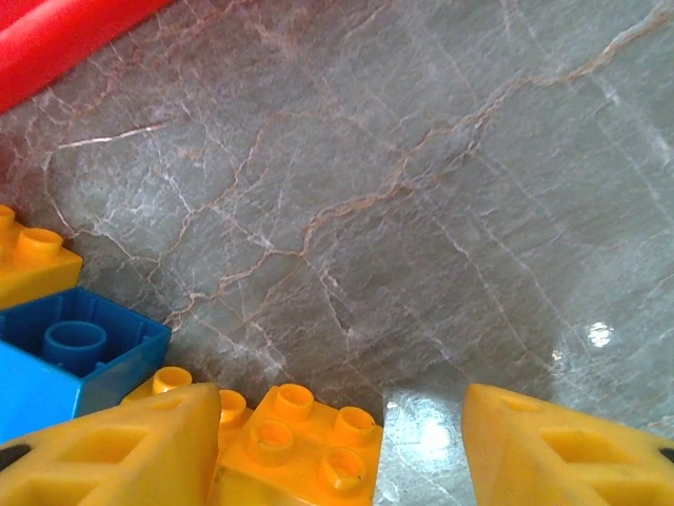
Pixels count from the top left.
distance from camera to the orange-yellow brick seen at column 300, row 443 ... 4 inches.
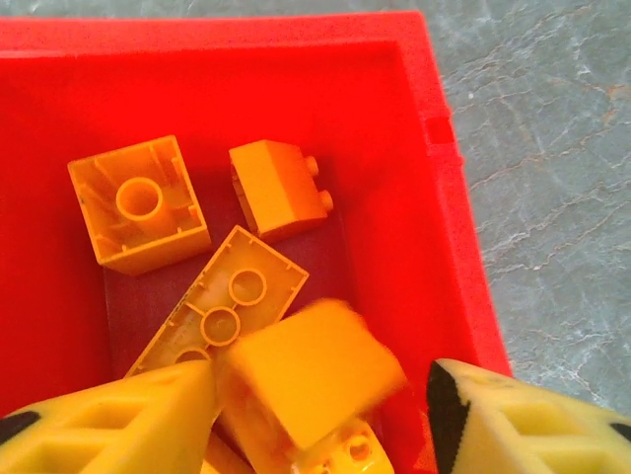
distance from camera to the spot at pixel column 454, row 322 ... 4 inches.
